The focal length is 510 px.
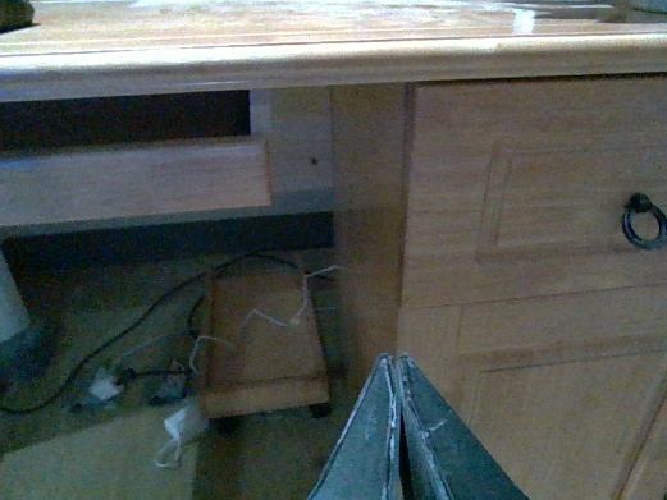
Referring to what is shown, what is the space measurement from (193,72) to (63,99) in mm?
91

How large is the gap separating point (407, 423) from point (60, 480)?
42.09 inches

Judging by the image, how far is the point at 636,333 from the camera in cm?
50.8

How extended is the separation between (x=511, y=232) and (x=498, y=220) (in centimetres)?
1.8

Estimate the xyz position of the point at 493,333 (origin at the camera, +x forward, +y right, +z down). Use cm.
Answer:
(48.1, 15.3, 8.0)

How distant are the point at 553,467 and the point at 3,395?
1132 mm

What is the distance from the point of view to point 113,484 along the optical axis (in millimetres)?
923

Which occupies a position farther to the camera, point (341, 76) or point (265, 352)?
point (265, 352)

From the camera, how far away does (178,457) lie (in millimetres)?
970

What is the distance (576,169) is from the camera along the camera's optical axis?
0.392 m

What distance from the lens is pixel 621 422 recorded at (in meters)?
0.587

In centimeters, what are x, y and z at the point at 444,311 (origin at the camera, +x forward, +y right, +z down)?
(46.0, 10.1, 5.6)

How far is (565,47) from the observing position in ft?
1.068

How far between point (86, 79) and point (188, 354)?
0.993m

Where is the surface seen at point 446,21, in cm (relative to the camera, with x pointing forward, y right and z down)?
(40.8, 9.0, -18.4)

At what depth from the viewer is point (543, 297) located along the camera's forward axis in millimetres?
463

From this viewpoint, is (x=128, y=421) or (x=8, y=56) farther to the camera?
(x=128, y=421)

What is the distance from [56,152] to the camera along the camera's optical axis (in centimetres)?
33.2

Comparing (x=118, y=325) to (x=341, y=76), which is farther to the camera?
(x=118, y=325)

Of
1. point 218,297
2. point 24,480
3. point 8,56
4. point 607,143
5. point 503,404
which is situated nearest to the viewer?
point 8,56

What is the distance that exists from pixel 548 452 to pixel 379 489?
2.060ft

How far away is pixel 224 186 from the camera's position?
35.3 cm

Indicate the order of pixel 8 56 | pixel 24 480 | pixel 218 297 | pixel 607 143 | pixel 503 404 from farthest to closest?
pixel 218 297 → pixel 24 480 → pixel 503 404 → pixel 607 143 → pixel 8 56
